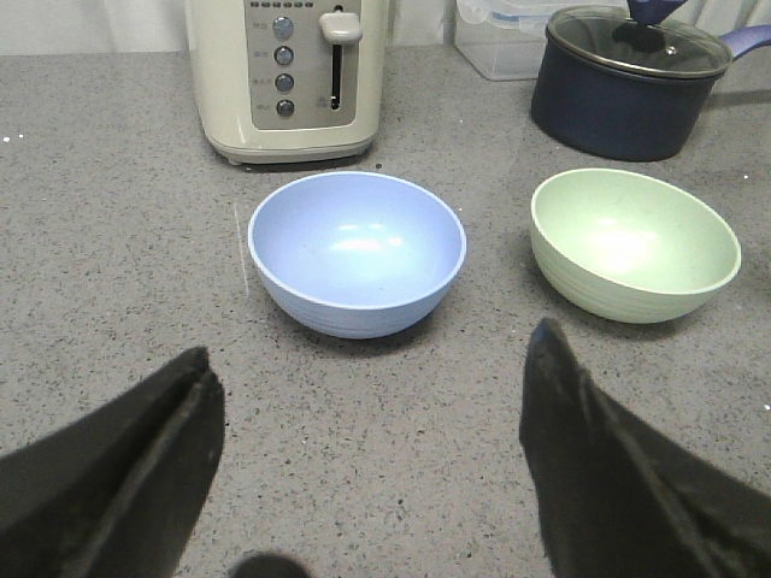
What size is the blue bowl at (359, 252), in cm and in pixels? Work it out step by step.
Actual span ≈ 12.5 cm
Opposite edges: (252, 254), (464, 254)
Apparent span = 464 - 252 = 212 px
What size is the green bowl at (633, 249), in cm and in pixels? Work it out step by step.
Actual span ≈ 13.0 cm
Opposite edges: (533, 245), (739, 245)
Apparent span = 739 - 533 = 206 px
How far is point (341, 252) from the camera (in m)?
0.413
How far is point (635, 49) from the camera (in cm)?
53.6
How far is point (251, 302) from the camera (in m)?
0.388
